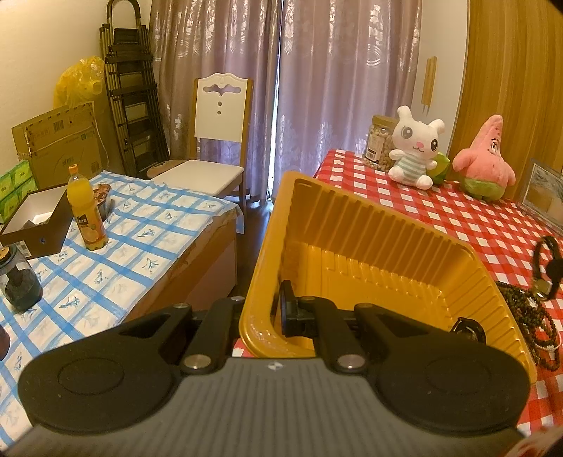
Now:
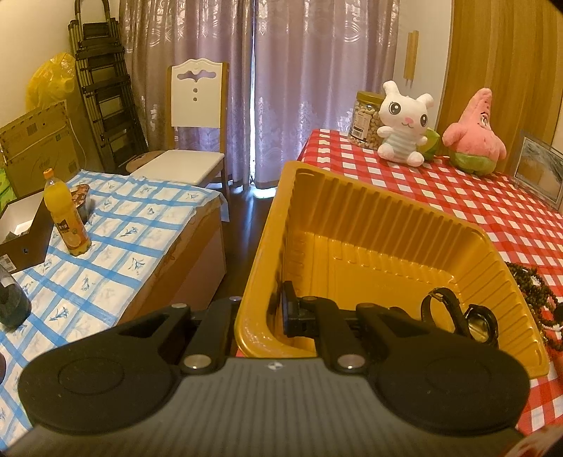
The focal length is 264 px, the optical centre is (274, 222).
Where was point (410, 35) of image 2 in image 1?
[429, 61]
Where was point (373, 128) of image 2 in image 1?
[386, 151]
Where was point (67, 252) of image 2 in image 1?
[84, 246]
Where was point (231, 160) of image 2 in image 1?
[250, 175]
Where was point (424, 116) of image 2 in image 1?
[435, 141]
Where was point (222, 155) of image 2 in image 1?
[241, 169]
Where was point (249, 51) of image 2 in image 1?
[274, 69]
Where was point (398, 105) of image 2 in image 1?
[409, 130]
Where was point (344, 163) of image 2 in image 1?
[355, 183]
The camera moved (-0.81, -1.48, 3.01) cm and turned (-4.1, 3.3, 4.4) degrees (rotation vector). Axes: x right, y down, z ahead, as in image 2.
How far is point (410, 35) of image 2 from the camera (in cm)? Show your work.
Same point in image 1: (429, 61)
Lens distortion: too large to triangulate
Depth ≈ 74.9 cm
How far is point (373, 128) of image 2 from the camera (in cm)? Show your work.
Same point in image 1: (386, 151)
Lens distortion: too large to triangulate
Depth ≈ 57.0 cm
